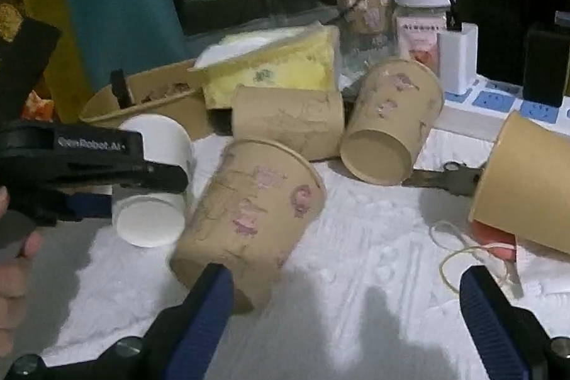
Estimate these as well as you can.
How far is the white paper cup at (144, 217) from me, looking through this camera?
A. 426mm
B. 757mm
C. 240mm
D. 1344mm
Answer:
C.
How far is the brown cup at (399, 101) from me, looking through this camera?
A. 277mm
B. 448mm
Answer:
A.
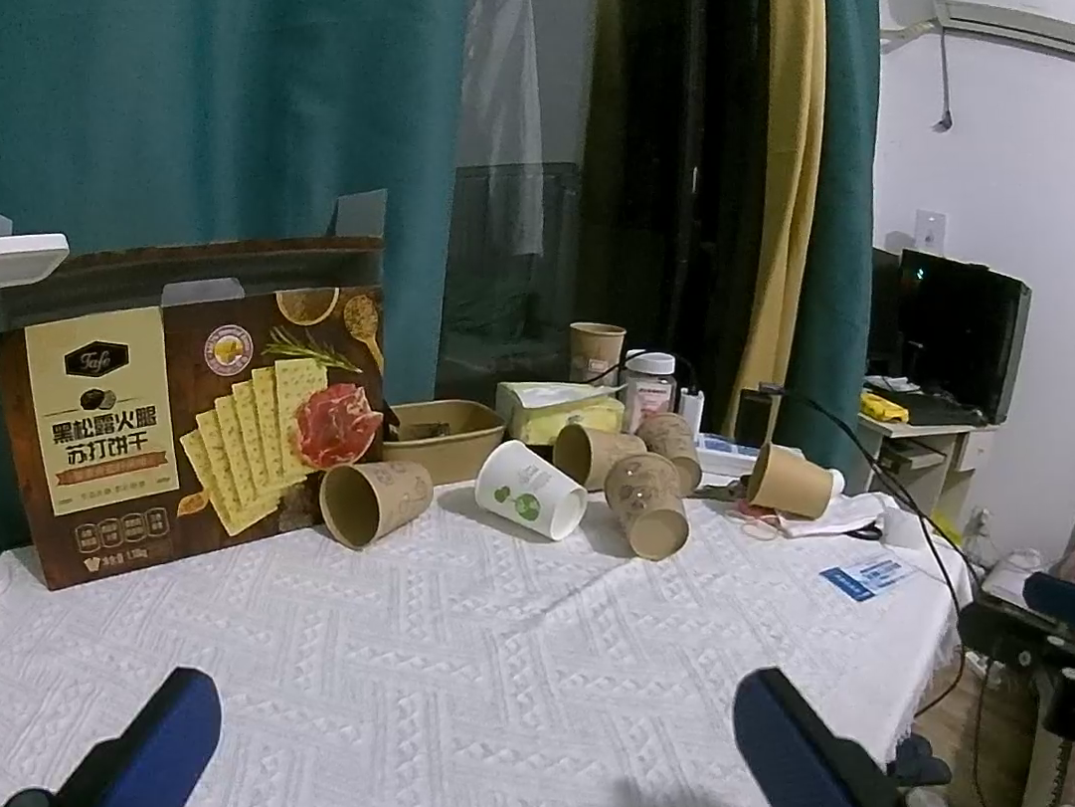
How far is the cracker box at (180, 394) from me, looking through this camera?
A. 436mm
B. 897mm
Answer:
A.
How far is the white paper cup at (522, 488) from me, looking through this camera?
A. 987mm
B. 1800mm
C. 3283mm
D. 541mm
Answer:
D.
